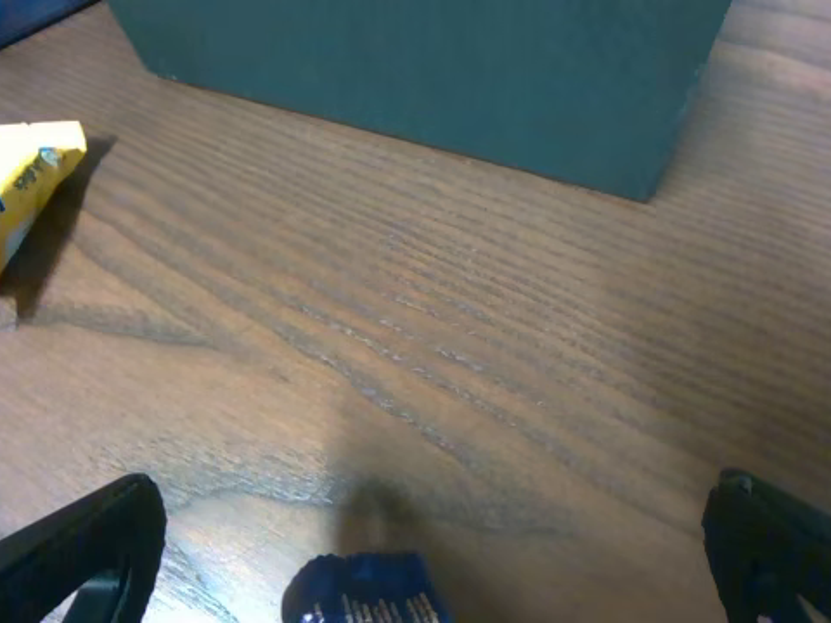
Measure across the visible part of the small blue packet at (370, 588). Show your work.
Actual span ≈ 3.1 cm
Opposite edges: (288, 588), (431, 588)
Span in the image = 431 - 288 = 143 px
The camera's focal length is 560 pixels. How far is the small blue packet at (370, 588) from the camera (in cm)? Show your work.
Distance = focal length · actual span / span in the image = 560 · 3.1 / 143 = 12.1 cm
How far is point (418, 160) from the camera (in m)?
0.200
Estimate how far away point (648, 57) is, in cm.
13.4
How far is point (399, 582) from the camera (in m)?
0.122
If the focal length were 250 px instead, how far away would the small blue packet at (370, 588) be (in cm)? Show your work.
Distance = focal length · actual span / span in the image = 250 · 3.1 / 143 = 5.4 cm
